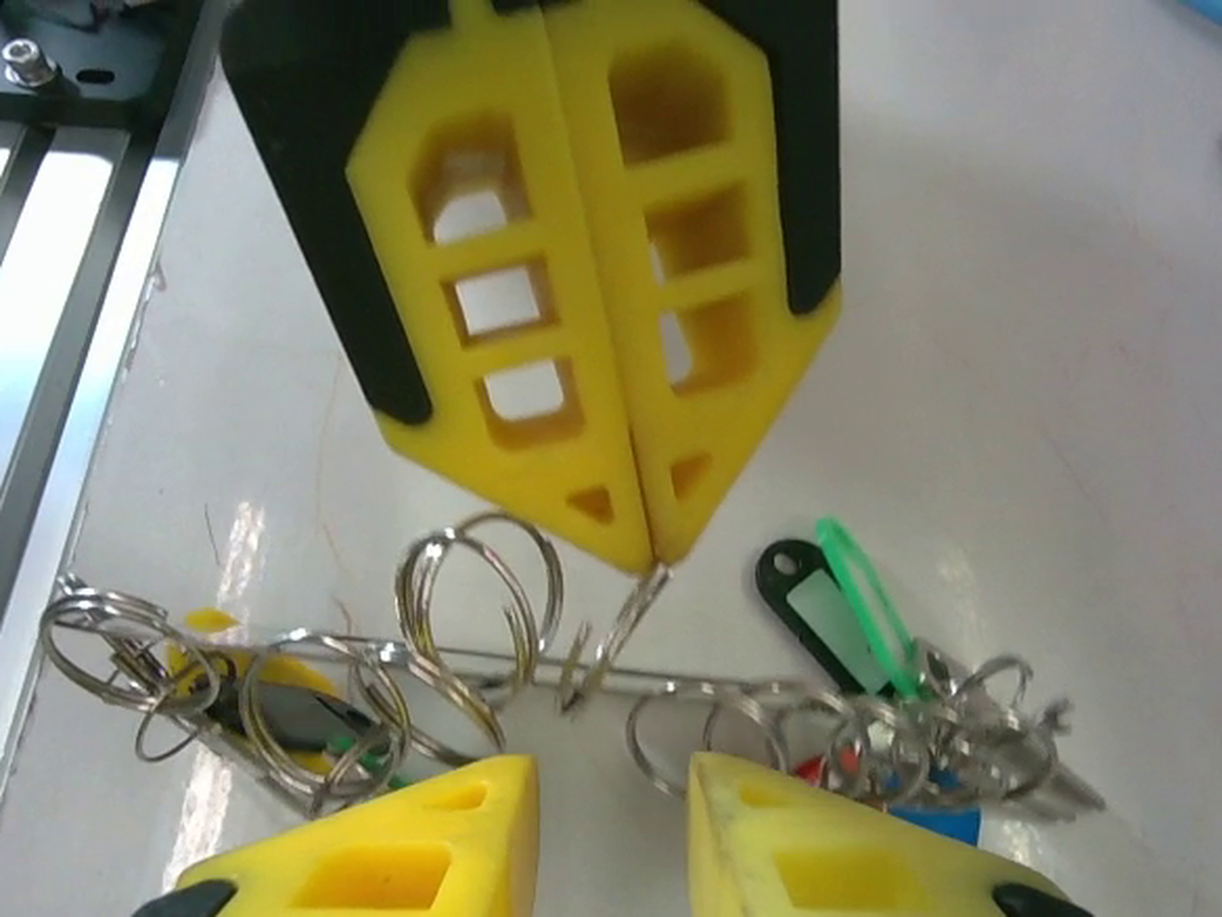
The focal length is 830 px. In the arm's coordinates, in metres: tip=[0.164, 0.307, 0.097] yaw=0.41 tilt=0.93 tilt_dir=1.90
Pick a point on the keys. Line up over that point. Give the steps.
Keys: pixel (858, 631)
Spot straight below the gripper: (566, 847)
Error right in the picture ≈ 0.068 m
Error up in the picture ≈ 0.048 m
Picture right, in the arm's axes = (cos(yaw), sin(yaw)) = (cos(0.41), sin(0.41)) = (0.917, 0.399)
Picture up, in the arm's axes = (-sin(yaw), cos(yaw)) = (-0.399, 0.917)
Move = error right × picture right + error up × picture up = 0.068 × (0.917, 0.399) + 0.048 × (-0.399, 0.917) = (0.043, 0.071) m
Goal = tip + move = (0.164, 0.307) + (0.043, 0.071) = (0.207, 0.378) m
Length of the move = √(0.043² + 0.071²) = 0.083 m
Lined up before moving (within 0.02 m)? 0.083 ≥ 0.02, so no
